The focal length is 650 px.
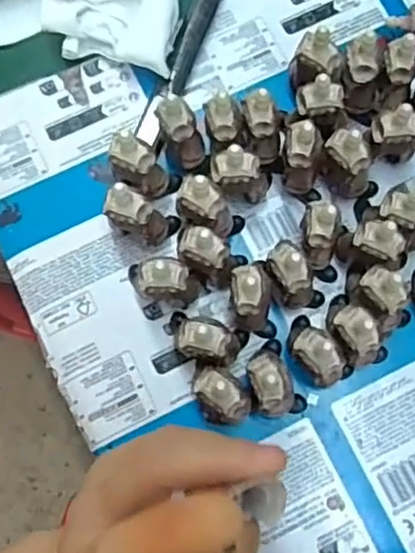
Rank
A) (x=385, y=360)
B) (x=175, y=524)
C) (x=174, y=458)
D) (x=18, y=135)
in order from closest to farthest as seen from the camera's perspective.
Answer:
(x=175, y=524), (x=174, y=458), (x=385, y=360), (x=18, y=135)

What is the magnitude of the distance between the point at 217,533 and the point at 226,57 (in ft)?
0.855

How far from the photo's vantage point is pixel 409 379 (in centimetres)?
32.3

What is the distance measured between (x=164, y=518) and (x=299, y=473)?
0.124m

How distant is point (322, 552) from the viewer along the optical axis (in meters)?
0.307

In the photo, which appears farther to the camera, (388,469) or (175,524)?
(388,469)

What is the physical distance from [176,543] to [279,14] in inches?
11.47

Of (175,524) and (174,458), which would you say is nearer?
(175,524)

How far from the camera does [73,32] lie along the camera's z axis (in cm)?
35.5

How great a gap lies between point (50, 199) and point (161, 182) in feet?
0.214

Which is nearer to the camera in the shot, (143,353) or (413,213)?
(413,213)

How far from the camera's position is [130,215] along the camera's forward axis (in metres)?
0.301

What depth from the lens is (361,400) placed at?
0.323 m

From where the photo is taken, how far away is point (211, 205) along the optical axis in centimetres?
30.0

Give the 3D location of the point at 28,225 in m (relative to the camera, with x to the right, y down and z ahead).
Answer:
(-0.096, -0.028, 0.352)

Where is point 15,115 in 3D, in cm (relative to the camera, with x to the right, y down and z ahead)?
(-10.7, -9.0, 36.3)

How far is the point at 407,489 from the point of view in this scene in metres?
0.311

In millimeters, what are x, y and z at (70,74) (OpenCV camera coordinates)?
(-78, -115, 367)

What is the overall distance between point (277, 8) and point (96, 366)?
22.7 centimetres

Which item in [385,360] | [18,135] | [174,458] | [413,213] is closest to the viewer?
[174,458]

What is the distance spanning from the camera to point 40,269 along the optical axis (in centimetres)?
34.5

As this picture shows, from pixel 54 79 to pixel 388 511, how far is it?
289 millimetres

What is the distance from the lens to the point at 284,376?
11.09 inches
